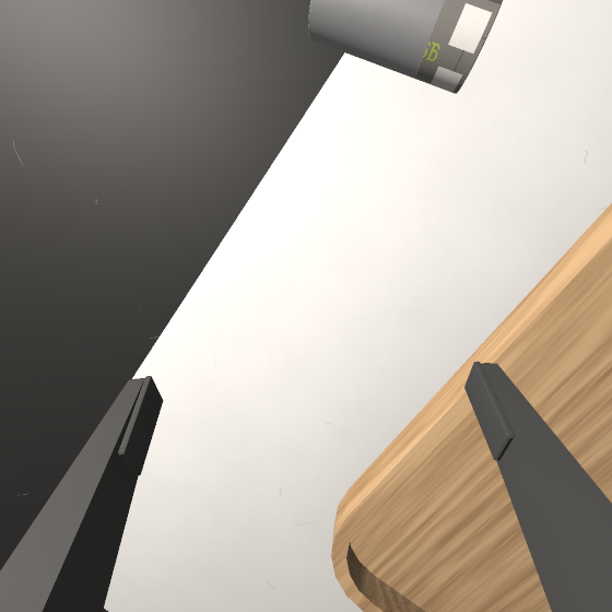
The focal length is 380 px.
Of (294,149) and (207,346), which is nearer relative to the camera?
(294,149)

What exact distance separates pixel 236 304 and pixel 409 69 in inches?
4.95

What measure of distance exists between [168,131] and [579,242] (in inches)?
7.47

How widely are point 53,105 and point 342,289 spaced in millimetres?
167

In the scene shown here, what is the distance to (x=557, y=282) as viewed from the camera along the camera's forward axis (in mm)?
156

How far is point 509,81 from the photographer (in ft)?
0.505

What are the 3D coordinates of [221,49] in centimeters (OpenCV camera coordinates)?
(-3.7, -11.3, 16.8)

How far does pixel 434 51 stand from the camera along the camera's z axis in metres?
0.131

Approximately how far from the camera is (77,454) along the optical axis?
0.233 meters

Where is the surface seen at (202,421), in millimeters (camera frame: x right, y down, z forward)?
(-58, 65, 214)

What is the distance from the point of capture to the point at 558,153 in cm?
15.7

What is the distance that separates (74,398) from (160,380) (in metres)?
0.058

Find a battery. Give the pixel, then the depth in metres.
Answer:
(408, 34), 0.130 metres

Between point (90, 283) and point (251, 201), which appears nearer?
point (251, 201)

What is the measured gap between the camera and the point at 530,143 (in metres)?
0.158

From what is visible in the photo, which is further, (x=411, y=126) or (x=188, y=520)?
(x=188, y=520)

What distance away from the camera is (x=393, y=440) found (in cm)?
19.7

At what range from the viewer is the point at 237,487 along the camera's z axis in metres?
0.220
